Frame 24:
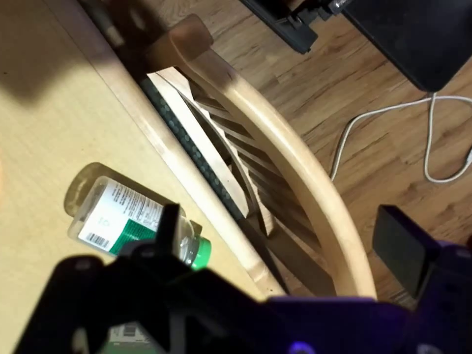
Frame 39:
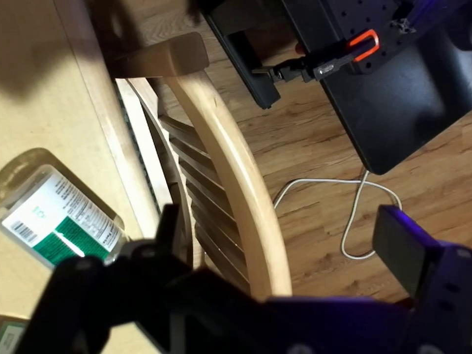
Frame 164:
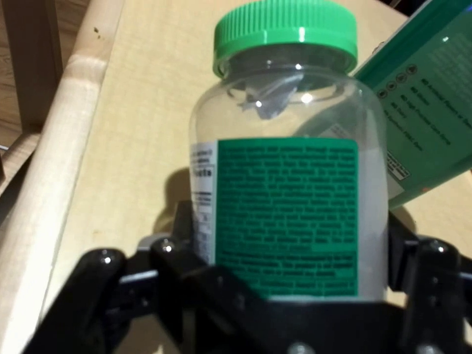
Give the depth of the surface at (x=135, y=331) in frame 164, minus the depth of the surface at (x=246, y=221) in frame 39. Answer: -22.1 cm.
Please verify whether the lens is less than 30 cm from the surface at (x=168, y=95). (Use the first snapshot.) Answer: No.
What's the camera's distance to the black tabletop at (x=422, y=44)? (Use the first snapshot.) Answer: 50.9 cm.
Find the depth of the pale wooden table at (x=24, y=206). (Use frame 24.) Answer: 43.4 cm.
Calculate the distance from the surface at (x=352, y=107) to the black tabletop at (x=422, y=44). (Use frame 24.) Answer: 90.9 cm.
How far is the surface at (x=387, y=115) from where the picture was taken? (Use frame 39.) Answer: 55.3 cm.
